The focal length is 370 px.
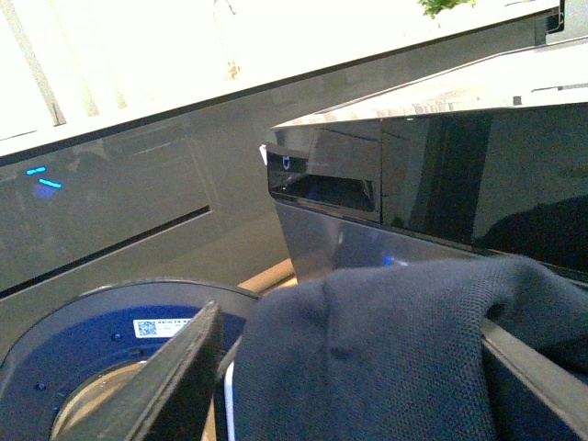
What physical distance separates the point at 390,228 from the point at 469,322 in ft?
0.868

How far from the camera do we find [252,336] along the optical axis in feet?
0.385

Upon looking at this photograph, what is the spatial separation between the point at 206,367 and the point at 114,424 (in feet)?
0.097

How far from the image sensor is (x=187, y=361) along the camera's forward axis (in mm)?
79

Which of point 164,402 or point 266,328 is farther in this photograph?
point 266,328

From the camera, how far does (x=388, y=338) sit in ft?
0.290

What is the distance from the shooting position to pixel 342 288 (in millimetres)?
114

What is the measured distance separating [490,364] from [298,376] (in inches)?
2.03

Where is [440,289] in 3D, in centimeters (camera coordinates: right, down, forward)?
(3.5, 1.5, 8.6)

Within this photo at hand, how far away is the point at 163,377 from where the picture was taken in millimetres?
72

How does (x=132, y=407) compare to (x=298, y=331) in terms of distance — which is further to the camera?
(x=298, y=331)

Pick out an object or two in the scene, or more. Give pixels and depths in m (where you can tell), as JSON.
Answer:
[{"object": "dark round door", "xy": [110, 341], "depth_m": 0.464}, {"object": "clothes", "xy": [394, 367], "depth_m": 0.084}, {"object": "grey machine", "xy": [130, 202]}]

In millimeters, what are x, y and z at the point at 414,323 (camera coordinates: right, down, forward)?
(28, 23, 85)

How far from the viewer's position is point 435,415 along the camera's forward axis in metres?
0.075

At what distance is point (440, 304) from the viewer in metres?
0.083

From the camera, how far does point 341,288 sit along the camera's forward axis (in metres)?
0.114
